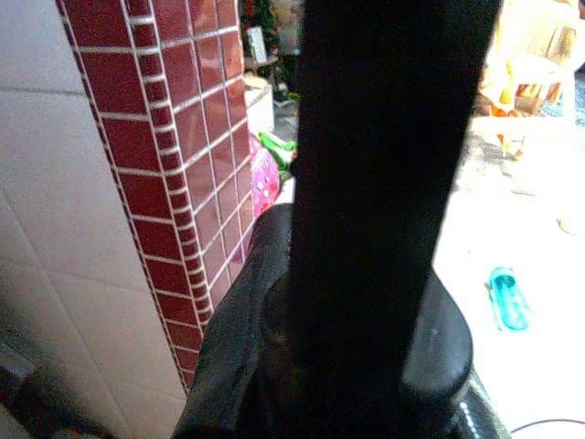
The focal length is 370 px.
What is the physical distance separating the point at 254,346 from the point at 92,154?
360 millimetres

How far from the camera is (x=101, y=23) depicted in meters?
0.275

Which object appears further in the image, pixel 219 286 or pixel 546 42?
pixel 546 42

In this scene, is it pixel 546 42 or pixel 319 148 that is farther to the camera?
pixel 546 42

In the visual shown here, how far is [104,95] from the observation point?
1.015 feet

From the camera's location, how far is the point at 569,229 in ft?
4.385

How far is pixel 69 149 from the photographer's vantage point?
368mm

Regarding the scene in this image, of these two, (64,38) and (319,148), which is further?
(64,38)

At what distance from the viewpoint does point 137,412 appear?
2.289 ft

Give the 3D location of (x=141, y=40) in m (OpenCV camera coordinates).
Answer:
(-0.116, -0.133, 0.279)

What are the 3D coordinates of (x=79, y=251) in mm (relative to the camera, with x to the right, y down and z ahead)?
(-269, 43, 462)

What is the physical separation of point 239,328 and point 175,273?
36.8 centimetres

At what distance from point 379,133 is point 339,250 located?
0.017 meters

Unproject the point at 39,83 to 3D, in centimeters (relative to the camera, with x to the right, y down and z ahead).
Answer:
(-23.0, -12.1, 33.5)

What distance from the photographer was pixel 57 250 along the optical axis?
47.6 centimetres

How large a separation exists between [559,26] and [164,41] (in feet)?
5.251

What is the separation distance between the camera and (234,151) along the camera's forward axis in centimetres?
45.7

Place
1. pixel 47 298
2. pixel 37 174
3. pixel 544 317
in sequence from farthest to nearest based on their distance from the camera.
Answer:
pixel 544 317 > pixel 47 298 > pixel 37 174

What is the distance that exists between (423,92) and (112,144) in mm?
344

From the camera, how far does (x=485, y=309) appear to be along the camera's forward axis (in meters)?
1.064

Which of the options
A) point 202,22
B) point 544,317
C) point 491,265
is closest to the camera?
point 202,22

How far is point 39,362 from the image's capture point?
700 millimetres

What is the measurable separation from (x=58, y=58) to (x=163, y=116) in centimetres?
10.1
